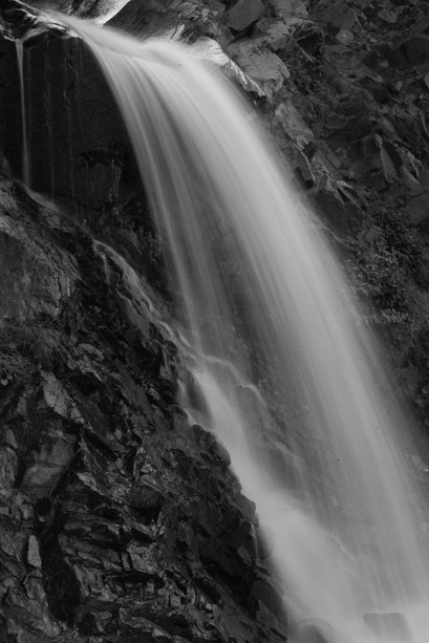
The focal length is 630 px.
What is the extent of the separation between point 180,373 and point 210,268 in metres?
2.70

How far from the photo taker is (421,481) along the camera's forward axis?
32.4 ft

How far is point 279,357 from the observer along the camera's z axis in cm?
987

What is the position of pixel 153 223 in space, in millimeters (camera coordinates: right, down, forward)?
(-948, -1521, 9780)

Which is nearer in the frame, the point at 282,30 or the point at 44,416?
the point at 44,416

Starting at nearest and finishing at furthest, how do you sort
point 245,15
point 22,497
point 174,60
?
point 22,497, point 174,60, point 245,15

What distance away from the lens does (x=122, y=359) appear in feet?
22.1

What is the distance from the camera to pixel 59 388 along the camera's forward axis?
18.8 ft

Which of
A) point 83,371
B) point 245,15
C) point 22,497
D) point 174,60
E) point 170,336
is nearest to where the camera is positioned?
point 22,497

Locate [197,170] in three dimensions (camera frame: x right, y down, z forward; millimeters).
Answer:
(-277, -2496, 10357)

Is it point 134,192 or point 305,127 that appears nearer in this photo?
point 134,192

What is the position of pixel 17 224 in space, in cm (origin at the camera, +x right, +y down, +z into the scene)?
(-212, -104, 677)

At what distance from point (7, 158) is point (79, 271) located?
8.33 feet

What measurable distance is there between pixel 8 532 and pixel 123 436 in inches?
54.0

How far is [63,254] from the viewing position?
718cm

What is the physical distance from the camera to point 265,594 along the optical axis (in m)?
6.18

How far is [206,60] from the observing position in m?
12.6

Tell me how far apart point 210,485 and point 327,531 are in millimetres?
2818

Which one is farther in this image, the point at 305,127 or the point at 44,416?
the point at 305,127

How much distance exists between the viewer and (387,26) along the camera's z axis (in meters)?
17.3

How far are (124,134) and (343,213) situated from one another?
16.1 ft

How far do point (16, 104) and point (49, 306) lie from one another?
371 centimetres

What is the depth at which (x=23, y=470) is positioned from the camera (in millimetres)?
5193
